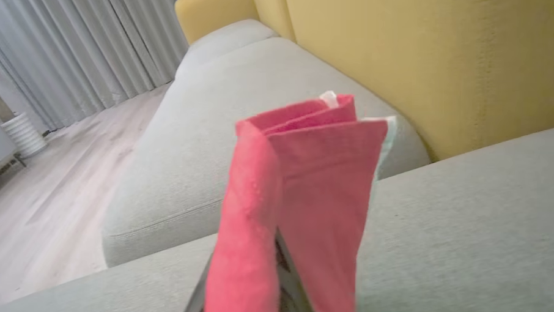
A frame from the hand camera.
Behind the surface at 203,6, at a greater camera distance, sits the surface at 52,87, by 0.8 meters.
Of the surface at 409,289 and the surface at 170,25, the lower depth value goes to the surface at 409,289.
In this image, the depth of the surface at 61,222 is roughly 1.3 meters.
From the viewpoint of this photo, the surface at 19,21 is 2.9 meters away.
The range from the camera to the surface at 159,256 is 0.3 meters.
